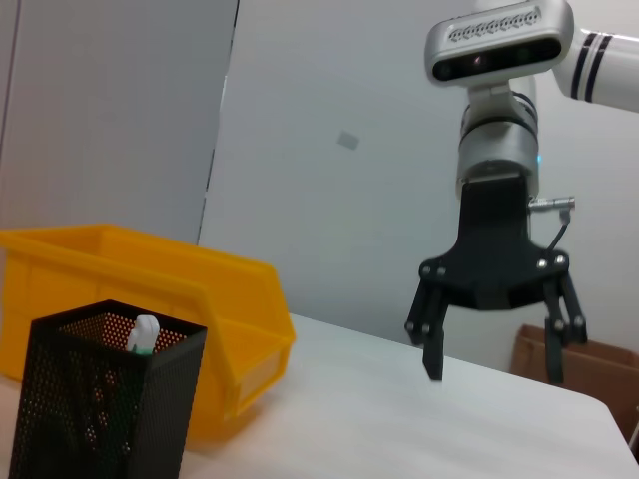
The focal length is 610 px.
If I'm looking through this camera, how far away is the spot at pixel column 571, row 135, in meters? The spot at pixel column 571, row 135 sits about 2.490 meters away.
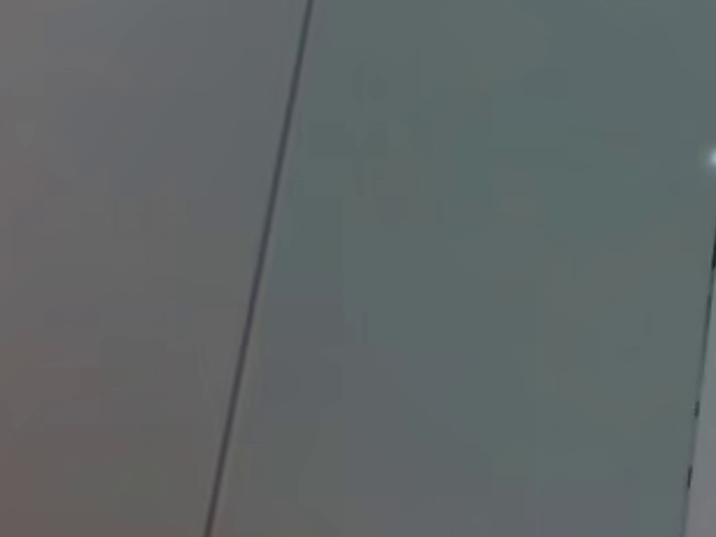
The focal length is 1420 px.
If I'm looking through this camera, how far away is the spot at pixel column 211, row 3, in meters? The spot at pixel column 211, row 3 sits about 0.526 meters away.
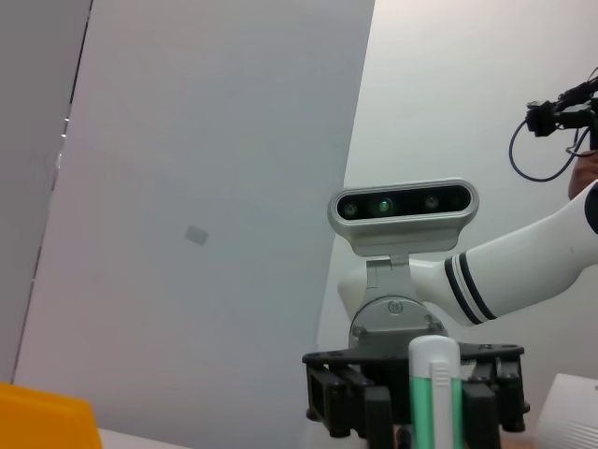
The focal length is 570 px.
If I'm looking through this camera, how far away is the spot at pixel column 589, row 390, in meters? The spot at pixel column 589, row 390 sits about 2.183 meters away.
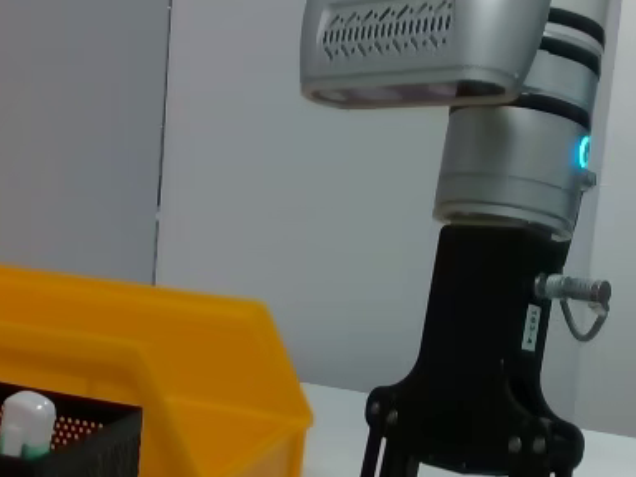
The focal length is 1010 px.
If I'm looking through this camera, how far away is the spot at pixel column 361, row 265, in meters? The spot at pixel column 361, row 265 sits about 0.932 meters away.
